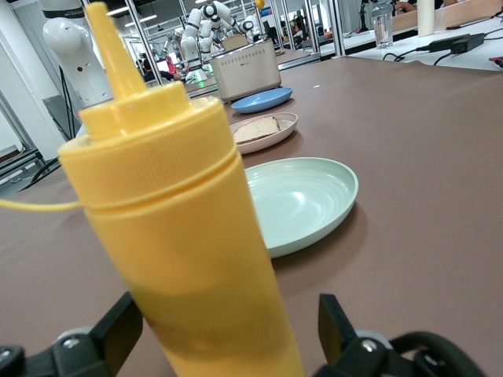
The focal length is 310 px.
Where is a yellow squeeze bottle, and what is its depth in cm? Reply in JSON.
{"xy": [156, 172], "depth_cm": 8.7}
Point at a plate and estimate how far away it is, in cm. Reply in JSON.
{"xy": [304, 195], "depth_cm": 36.1}
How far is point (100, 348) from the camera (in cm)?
11.2
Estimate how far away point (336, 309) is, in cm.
12.9
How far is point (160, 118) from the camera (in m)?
0.09
